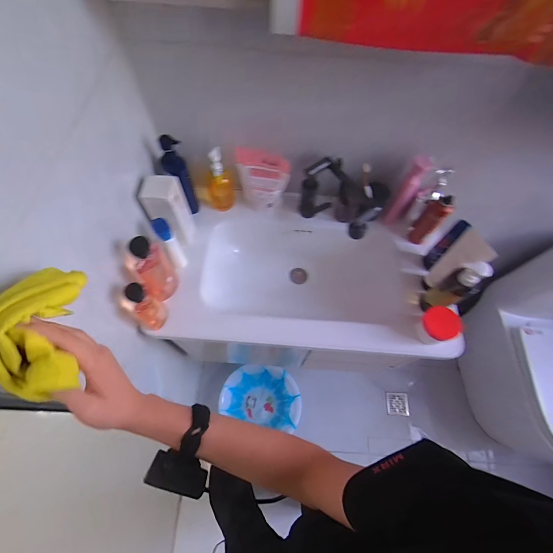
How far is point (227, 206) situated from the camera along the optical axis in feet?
2.867

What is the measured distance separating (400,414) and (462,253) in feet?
3.468

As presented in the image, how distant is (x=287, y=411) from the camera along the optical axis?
1.334 meters

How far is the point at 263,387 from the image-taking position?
4.709ft

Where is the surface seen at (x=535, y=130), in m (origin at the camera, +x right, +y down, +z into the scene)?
(0.457, -0.257, 0.524)

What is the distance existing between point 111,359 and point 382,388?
1406 mm

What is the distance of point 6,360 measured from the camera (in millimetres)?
280

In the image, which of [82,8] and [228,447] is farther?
[82,8]

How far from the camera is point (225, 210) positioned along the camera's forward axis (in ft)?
2.890

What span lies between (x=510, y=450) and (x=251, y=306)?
1345mm

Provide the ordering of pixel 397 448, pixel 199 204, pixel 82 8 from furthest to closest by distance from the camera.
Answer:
pixel 397 448 → pixel 199 204 → pixel 82 8

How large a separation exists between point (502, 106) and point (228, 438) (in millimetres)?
787

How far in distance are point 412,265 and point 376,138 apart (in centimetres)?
46.3

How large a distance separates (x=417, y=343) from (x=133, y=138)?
81.9 cm

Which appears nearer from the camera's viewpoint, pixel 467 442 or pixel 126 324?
pixel 126 324

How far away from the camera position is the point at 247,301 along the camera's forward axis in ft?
2.984

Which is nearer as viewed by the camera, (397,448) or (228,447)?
(228,447)

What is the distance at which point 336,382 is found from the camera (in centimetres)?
142.7

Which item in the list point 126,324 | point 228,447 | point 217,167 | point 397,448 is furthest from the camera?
point 397,448

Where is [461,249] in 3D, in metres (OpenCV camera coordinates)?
(0.421, -0.062, 0.674)

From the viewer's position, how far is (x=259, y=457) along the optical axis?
0.345 m

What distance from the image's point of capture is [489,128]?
2.293ft

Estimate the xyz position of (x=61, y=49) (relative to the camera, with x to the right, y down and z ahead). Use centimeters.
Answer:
(-30.6, -32.4, 42.3)
